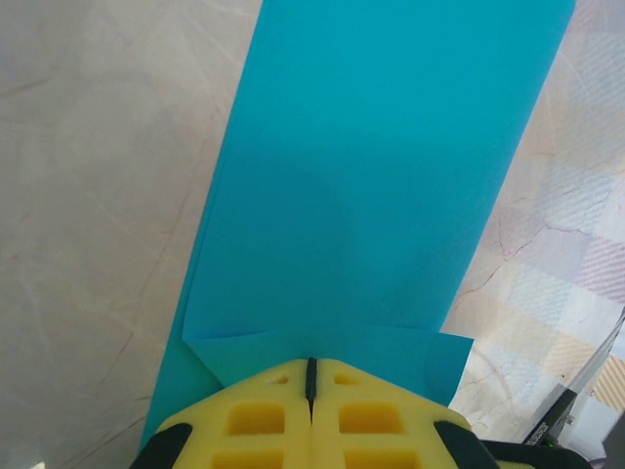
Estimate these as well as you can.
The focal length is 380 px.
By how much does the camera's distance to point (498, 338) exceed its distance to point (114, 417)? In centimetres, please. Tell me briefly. I'd say 12.4 centimeters.
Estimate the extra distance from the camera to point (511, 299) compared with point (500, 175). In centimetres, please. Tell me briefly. 5.4 centimeters, approximately.
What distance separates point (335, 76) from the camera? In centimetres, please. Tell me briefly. I'd say 6.7 centimeters.
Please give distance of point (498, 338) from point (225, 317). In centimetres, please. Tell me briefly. Best guess: 16.5 centimeters.
